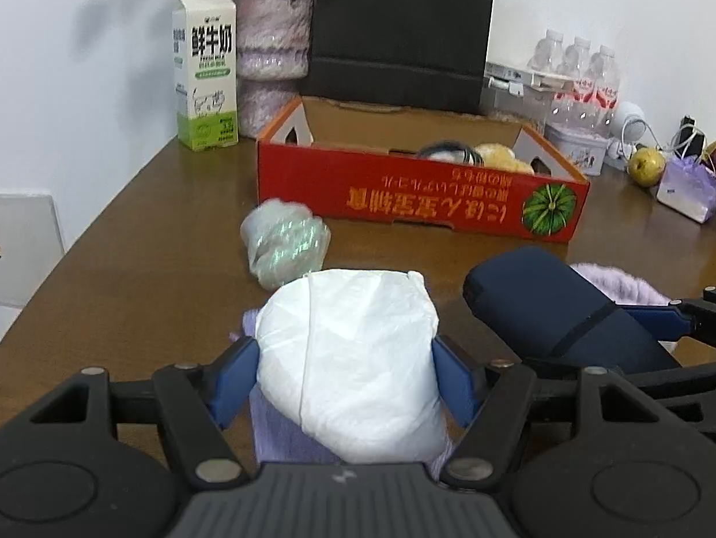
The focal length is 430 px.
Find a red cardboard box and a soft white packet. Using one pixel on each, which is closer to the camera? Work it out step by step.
Red cardboard box: at (343, 160), depth ≈ 38.3 cm
Soft white packet: at (346, 366), depth ≈ 14.1 cm
Comparison: 14.1 < 38.3
Answer: soft white packet
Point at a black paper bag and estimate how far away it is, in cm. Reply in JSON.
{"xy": [404, 9], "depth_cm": 54.2}
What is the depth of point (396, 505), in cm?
5.2
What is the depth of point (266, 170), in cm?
39.3
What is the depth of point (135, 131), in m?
0.716
